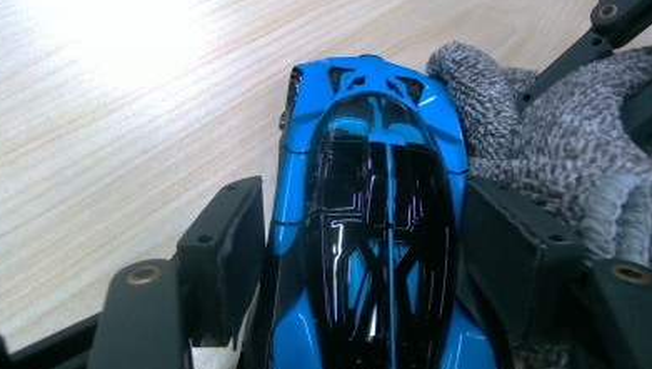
Estimate the real-world distance between pixel 386,57 and the blue toy car near 374,231. I need it in inches. Answer in JSON.
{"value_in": 4.9}
How far is pixel 60,54 from where the picture was taken, in inches? Answer in JSON.
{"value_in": 6.1}
So how far away from us is the blue toy car near 374,231 in this picture, in inches? Answer in JSON.
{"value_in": 3.2}
How much distance lies between pixel 80,97 and pixel 59,254, point to point, in inches? Answer in JSON.
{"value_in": 2.7}
